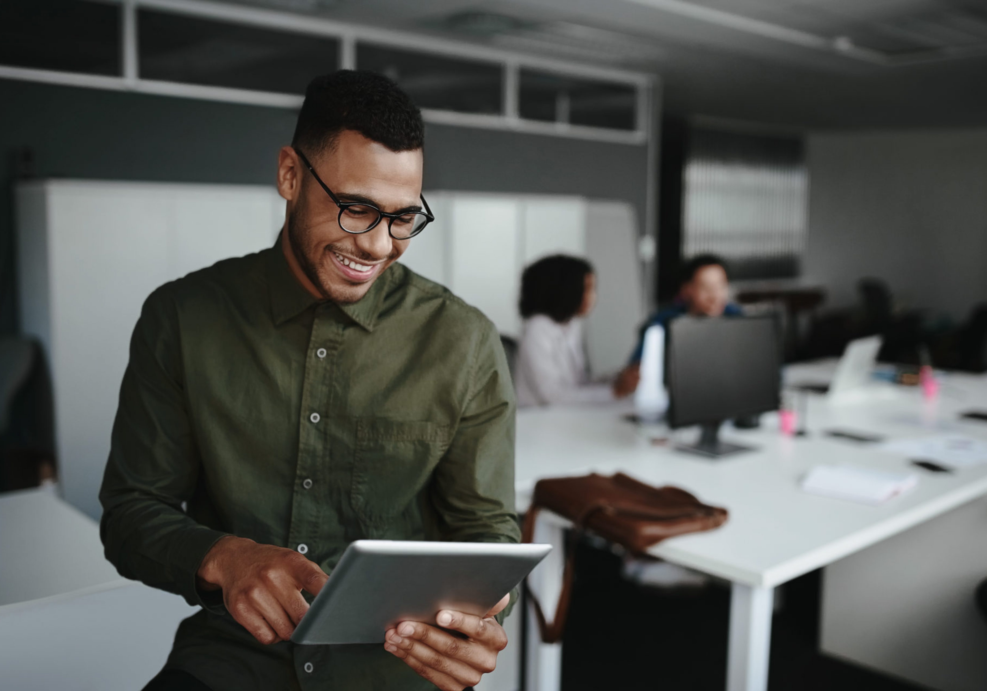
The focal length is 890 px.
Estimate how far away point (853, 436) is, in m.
3.32
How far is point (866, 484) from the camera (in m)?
2.58
